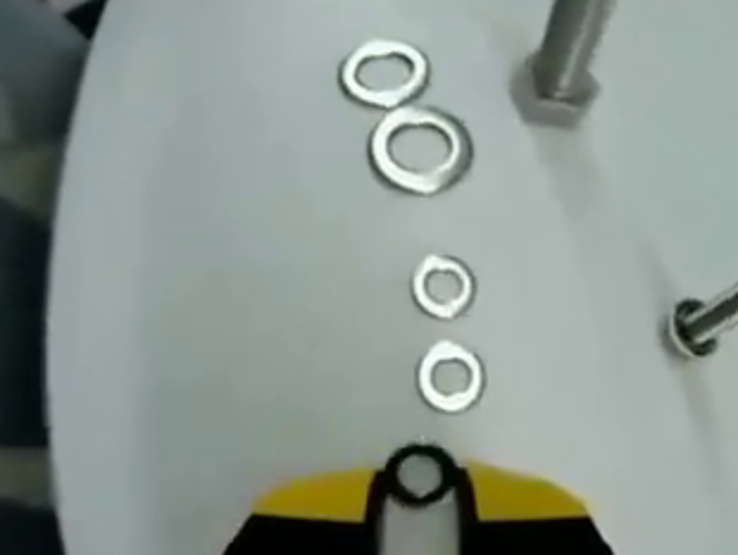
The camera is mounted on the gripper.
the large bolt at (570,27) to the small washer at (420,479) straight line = 5.6 inches
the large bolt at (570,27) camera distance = 5.3 inches
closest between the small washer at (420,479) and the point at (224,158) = The small washer at (420,479)
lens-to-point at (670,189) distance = 6.2 inches
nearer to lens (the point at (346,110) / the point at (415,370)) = The point at (415,370)
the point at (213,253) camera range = 6.3 inches
